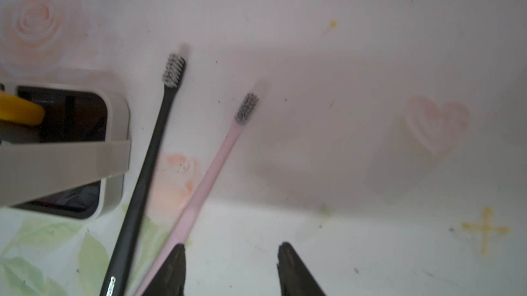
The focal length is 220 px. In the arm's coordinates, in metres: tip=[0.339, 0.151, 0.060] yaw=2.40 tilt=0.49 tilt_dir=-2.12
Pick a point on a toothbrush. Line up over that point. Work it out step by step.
Toothbrush: pixel (117, 274)
Where the gripper would land: (241, 209)
Gap right in the picture ≈ -0.084 m
Gap up in the picture ≈ -0.042 m
Picture right, in the arm's axes = (cos(yaw), sin(yaw)) = (cos(2.40), sin(2.40)) = (-0.737, 0.675)
Picture up, in the arm's axes = (-sin(yaw), cos(yaw)) = (-0.675, -0.737)
Move = gap right × picture right + gap up × picture up = -0.084 × (-0.737, 0.675) + (-0.042) × (-0.675, -0.737) = (0.090, -0.026) m
Target = tip + move = (0.339, 0.151) + (0.090, -0.026) = (0.429, 0.125) m
Length of the move = √(0.090² + (-0.026)²) = 0.094 m
Lined up to begin with (within 0.02 m)? 0.094 ≥ 0.02, so no
